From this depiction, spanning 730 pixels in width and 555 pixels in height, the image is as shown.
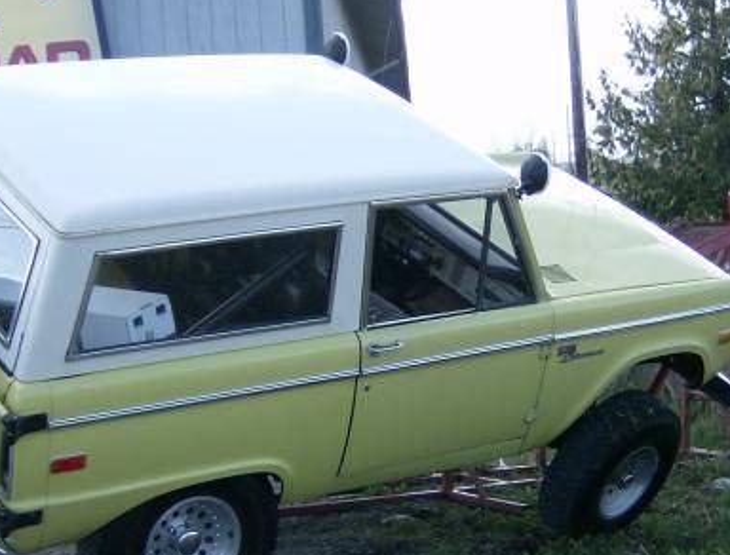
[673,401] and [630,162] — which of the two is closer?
[673,401]

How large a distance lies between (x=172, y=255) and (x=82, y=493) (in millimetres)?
988

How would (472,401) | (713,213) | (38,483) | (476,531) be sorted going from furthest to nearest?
1. (713,213)
2. (476,531)
3. (472,401)
4. (38,483)

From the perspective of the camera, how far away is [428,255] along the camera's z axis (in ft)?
22.3

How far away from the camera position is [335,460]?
6.26 meters

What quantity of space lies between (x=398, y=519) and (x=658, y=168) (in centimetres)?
3292

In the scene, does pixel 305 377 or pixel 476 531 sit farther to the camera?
pixel 476 531

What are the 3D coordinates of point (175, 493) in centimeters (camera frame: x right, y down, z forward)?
(-77, 88, 594)

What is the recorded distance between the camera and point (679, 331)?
730 cm

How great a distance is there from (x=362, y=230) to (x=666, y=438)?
212 centimetres

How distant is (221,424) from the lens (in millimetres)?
5855

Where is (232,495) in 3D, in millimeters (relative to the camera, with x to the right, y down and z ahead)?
(-551, 910, 6076)

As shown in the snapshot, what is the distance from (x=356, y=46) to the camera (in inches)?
899

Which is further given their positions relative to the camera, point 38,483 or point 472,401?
point 472,401

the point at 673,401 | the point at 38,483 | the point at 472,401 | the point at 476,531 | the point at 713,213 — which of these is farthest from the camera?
the point at 713,213

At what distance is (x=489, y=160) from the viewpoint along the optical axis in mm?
6809

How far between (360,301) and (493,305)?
2.48 feet

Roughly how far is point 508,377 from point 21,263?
89.1 inches

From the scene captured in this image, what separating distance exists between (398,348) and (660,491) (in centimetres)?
270

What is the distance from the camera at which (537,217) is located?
7.55 meters

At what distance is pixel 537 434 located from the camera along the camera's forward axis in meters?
6.96

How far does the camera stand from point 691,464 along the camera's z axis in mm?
9196

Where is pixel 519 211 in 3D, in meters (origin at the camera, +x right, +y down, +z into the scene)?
(0.72, -0.31, 6.77)
